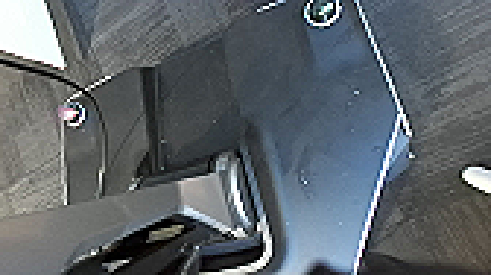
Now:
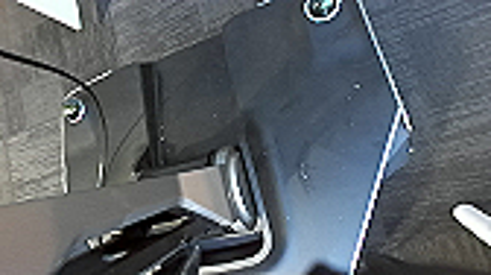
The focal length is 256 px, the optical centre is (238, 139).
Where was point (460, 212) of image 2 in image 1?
[469, 174]
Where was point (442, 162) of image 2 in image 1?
[440, 129]
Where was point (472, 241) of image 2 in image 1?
[487, 202]
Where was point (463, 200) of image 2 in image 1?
[469, 162]
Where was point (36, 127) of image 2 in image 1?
[35, 171]
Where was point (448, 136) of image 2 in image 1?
[440, 102]
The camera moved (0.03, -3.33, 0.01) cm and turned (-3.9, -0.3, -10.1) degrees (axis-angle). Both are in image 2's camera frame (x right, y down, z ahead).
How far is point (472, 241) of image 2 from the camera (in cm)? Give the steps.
Same point in image 1: (487, 202)
Lens distortion: small
Without the rotation = (487, 202) rotated by (3.9, 0.3, 10.1) degrees = (471, 226)
Shift in y = 226 - 241 = -15 px
Pixels from centre = 226 - 139 = 87 px
Depth = (focal length × move down - pixels from centre × move ahead) / shift = (256 × (-3.33) - 87 × 0.01) / (-15) = (-852.48 - 0.87) / (-15) = -853.35 / (-15) = 56.9 cm
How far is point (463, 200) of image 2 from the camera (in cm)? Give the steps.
Same point in image 1: (469, 162)
Lens distortion: small
Without the rotation = (469, 162) rotated by (3.9, 0.3, 10.1) degrees = (463, 185)
Shift in y = 185 - 200 = -15 px
Pixels from centre = 185 - 139 = 46 px
Depth = (focal length × move down - pixels from centre × move ahead) / shift = (256 × (-3.33) - 46 × 0.01) / (-15) = (-852.48 - 0.46) / (-15) = -852.94 / (-15) = 56.9 cm
